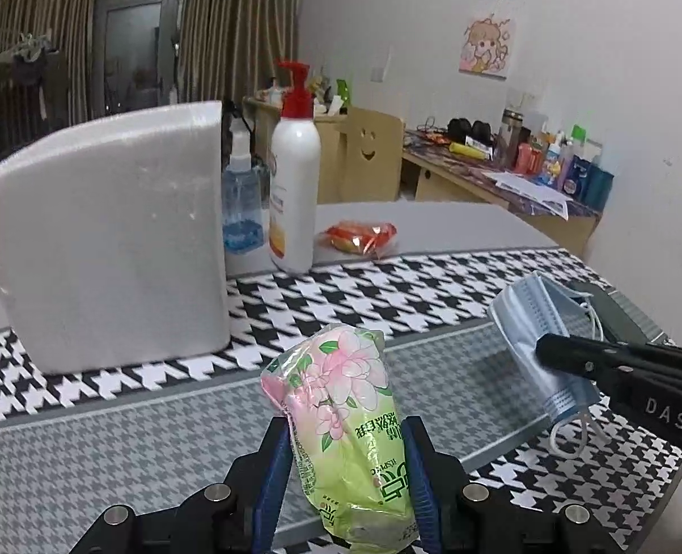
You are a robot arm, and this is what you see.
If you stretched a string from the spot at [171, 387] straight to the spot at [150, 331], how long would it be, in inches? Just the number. 1.6
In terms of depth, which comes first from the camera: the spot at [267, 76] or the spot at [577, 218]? spot at [577, 218]
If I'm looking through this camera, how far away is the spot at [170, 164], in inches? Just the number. 6.3
